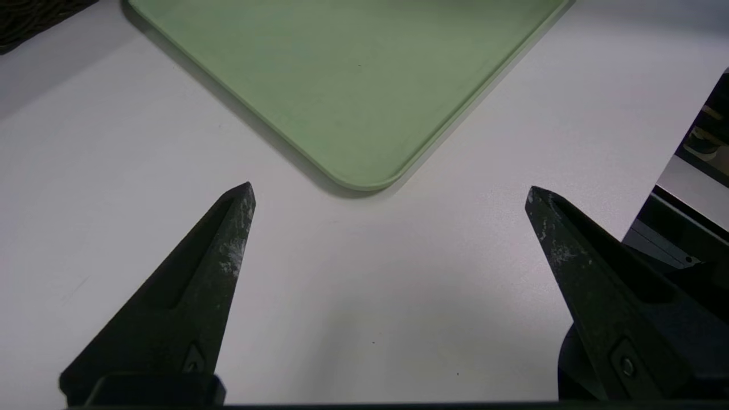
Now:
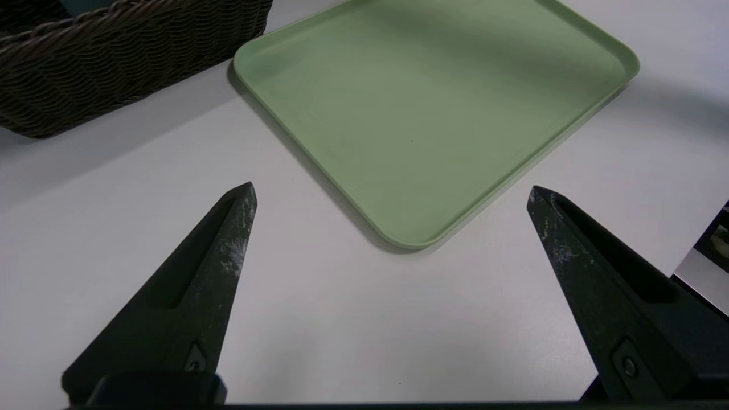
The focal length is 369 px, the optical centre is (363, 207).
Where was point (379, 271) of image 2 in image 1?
[335, 221]
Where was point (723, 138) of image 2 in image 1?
[701, 26]
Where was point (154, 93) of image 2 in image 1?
[27, 39]
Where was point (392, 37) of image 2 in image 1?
out of view
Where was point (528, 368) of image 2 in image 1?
[511, 304]
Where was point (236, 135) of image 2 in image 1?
[144, 83]
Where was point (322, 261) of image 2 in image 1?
[267, 219]
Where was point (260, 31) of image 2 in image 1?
out of view
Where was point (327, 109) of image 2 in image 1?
[252, 38]
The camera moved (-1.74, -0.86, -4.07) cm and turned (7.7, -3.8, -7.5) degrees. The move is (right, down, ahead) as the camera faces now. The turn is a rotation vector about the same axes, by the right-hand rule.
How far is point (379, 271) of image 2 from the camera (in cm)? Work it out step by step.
Same point in image 1: (335, 221)
Lens distortion: small
Corrected for the turn = (335, 221) rotated by (-7.7, 3.8, 7.5) degrees = (354, 269)
Shift in x = 354 - 379 = -25 px
Pixels from centre = 354 - 363 = -9 px
Depth = (focal length * move right - pixels from centre * move ahead) / shift = (369 * (-1.74) - (-9) * (-4.07)) / (-25) = (-642.06 - 36.63) / (-25) = -678.69 / (-25) = 27.1 cm
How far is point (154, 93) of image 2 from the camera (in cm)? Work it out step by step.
Same point in image 1: (27, 39)
Lens distortion: small
Corrected for the turn = (27, 39) rotated by (-7.7, 3.8, 7.5) degrees = (104, 67)
Shift in x = 104 - 154 = -50 px
Pixels from centre = 104 - 363 = -259 px
Depth = (focal length * move right - pixels from centre * move ahead) / shift = (369 * (-1.74) - (-259) * (-4.07)) / (-50) = (-642.06 - 1054.13) / (-50) = -1696.19 / (-50) = 33.9 cm
